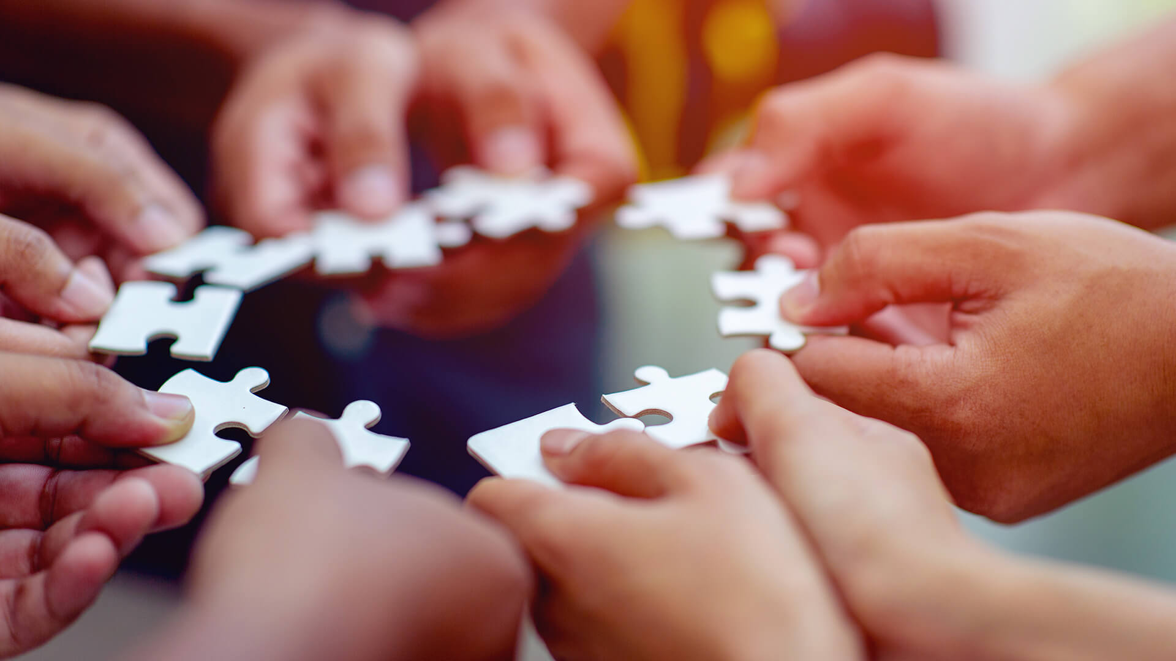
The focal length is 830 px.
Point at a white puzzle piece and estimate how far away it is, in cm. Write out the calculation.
Pixel: (348, 442)
Opposite edges: (233, 473), (407, 440)
Apparent size = √((407 - 233)² + (473 - 440)²) = 177 px
Actual size ≈ 4.3 cm
Depth = focal length · actual size / apparent size = 830 · 4.3 / 177 = 20.2 cm
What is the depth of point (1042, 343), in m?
0.21
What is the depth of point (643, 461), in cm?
17.7
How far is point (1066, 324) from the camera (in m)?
0.21
